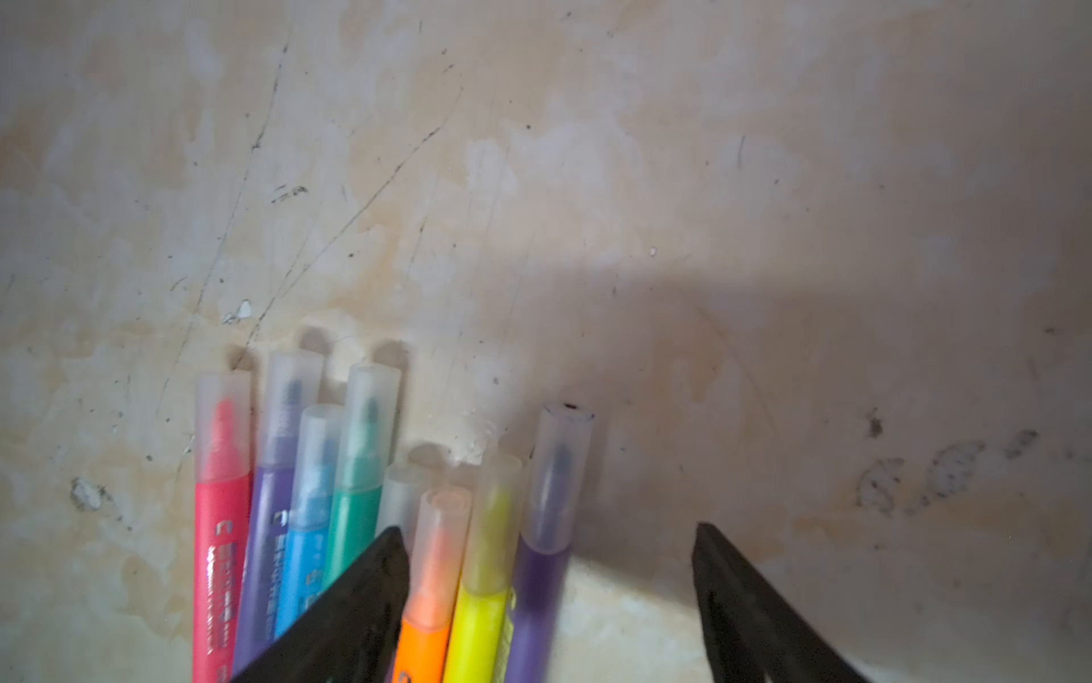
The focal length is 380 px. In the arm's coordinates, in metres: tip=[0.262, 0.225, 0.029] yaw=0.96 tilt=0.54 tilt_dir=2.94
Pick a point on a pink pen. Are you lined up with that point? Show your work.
Pink pen: at (222, 463)
Going straight down, the gripper lands at: (569, 515)
Offset right in the image ≈ -0.126 m
Offset up in the image ≈ 0.009 m
Image right, in the arm's axes = (cos(yaw), sin(yaw)) = (cos(0.96), sin(0.96)) = (0.574, 0.819)
Image up, in the arm's axes = (-sin(yaw), cos(yaw)) = (-0.819, 0.574)
Move = offset right · image right + offset up · image up = -0.126 · (0.574, 0.819) + 0.009 · (-0.819, 0.574) = (-0.080, -0.098) m
Target = tip + move = (0.262, 0.225) + (-0.080, -0.098) = (0.182, 0.127) m
Distance to move = √((-0.080)² + (-0.098)²) = 0.127 m
Lined up (within 0.02 m)? 0.127 ≥ 0.02, so no
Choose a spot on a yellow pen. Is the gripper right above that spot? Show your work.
Yellow pen: at (502, 475)
Going straight down, the gripper lands at: (569, 515)
Offset right in the image ≈ -0.022 m
Offset up in the image ≈ 0.009 m
Image right, in the arm's axes = (cos(yaw), sin(yaw)) = (cos(0.96), sin(0.96)) = (0.574, 0.819)
Image up, in the arm's axes = (-sin(yaw), cos(yaw)) = (-0.819, 0.574)
Move = offset right · image right + offset up · image up = -0.022 · (0.574, 0.819) + 0.009 · (-0.819, 0.574) = (-0.020, -0.013) m
Target = tip + move = (0.262, 0.225) + (-0.020, -0.013) = (0.242, 0.212) m
Distance to move = √((-0.020)² + (-0.013)²) = 0.024 m
Lined up (within 0.02 m)? 0.024 ≥ 0.02, so no
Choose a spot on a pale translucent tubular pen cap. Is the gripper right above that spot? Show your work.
Pale translucent tubular pen cap: at (222, 425)
Going straight down, the gripper lands at: (569, 515)
Offset right in the image ≈ -0.127 m
Offset up in the image ≈ 0.021 m
Image right, in the arm's axes = (cos(yaw), sin(yaw)) = (cos(0.96), sin(0.96)) = (0.574, 0.819)
Image up, in the arm's axes = (-sin(yaw), cos(yaw)) = (-0.819, 0.574)
Move = offset right · image right + offset up · image up = -0.127 · (0.574, 0.819) + 0.021 · (-0.819, 0.574) = (-0.090, -0.092) m
Target = tip + move = (0.262, 0.225) + (-0.090, -0.092) = (0.172, 0.133) m
Distance to move = √((-0.090)² + (-0.092)²) = 0.129 m
Lined up (within 0.02 m)? 0.129 ≥ 0.02, so no
